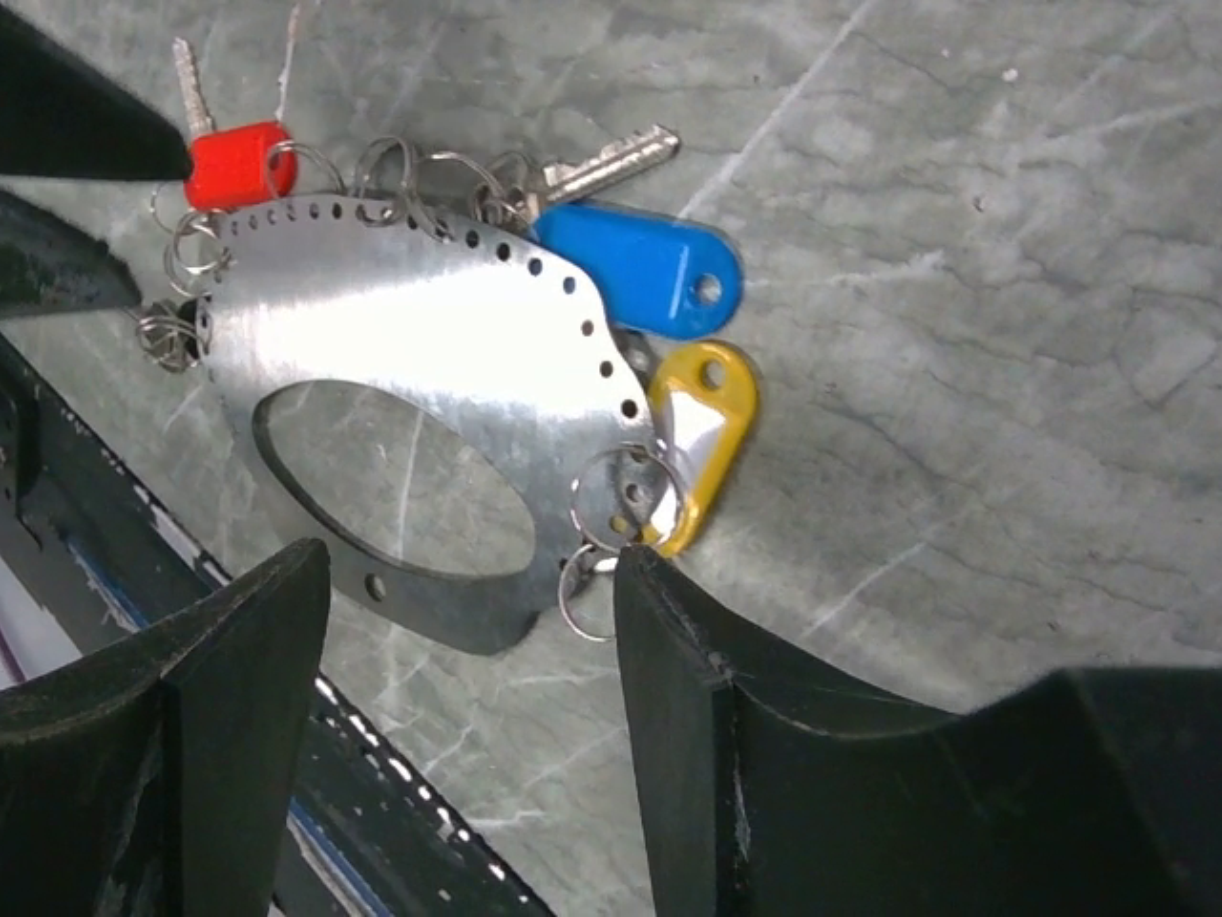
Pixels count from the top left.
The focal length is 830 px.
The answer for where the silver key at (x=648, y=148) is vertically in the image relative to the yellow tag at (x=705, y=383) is up.
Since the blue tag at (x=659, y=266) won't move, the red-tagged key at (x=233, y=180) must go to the right in the image to meet it.
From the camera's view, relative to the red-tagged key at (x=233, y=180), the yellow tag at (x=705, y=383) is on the right.
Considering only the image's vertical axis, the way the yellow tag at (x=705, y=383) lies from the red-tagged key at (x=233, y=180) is down.
